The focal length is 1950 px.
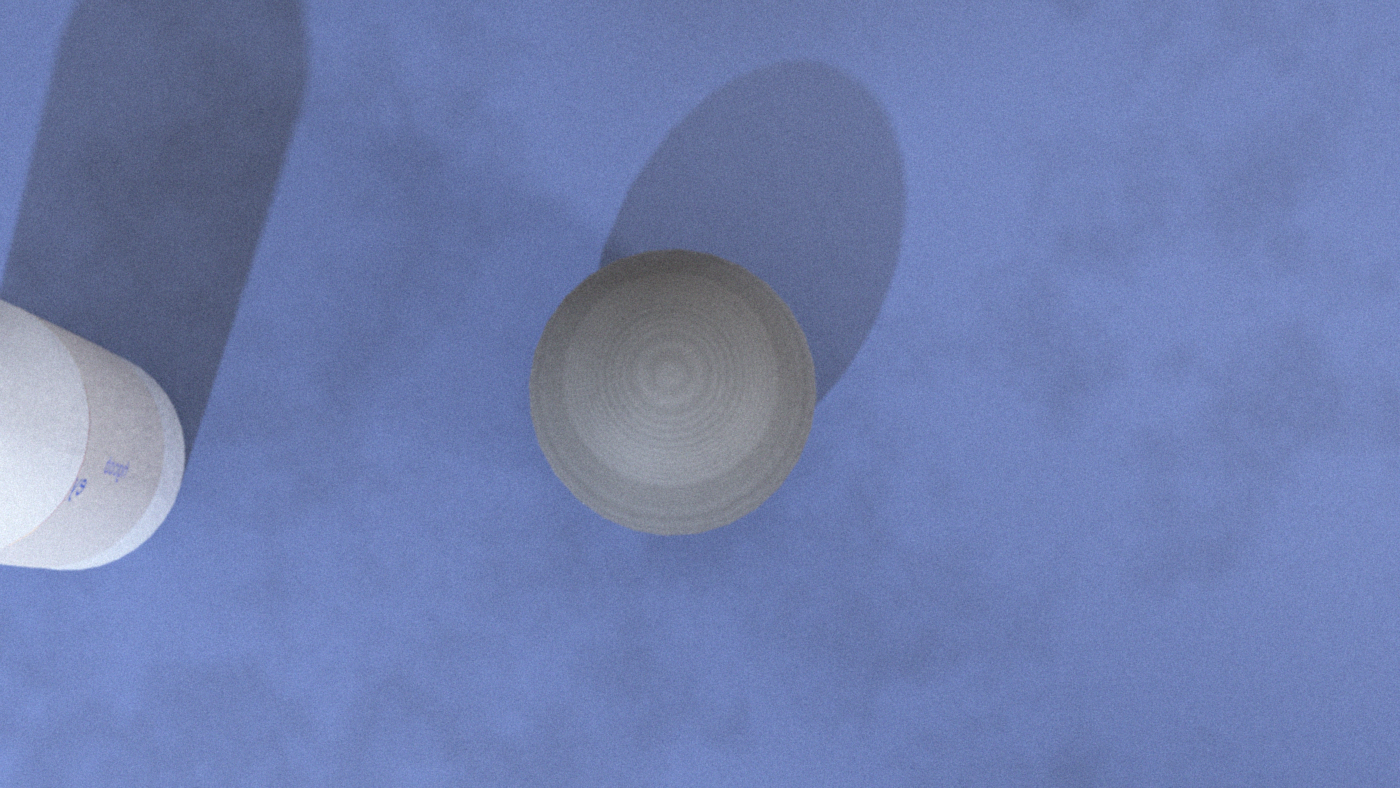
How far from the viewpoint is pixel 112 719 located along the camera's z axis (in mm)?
389

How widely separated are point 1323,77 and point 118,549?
0.263 meters

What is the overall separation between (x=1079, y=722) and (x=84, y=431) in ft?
0.649

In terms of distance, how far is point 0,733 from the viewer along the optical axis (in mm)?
389

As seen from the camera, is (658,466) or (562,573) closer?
(658,466)

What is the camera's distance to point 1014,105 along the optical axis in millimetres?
404

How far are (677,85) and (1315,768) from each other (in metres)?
0.188

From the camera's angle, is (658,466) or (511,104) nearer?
(658,466)

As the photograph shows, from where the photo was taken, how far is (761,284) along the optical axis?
36.1 cm

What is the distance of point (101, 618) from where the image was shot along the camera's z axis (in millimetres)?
392

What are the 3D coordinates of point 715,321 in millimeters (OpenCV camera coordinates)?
(3, -13, 347)

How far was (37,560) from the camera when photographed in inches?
14.14

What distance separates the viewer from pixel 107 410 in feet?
1.135

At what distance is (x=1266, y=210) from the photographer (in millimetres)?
401

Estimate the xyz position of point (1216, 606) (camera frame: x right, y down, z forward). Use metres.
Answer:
(0.104, 0.043, 0.391)

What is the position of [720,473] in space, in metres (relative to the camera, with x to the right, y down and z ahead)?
(0.004, 0.014, 0.348)

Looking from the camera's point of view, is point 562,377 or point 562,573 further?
point 562,573

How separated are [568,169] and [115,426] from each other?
0.108 meters

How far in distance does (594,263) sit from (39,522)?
12.4 cm

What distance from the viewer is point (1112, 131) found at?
15.86 inches

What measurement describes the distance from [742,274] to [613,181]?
0.177 ft
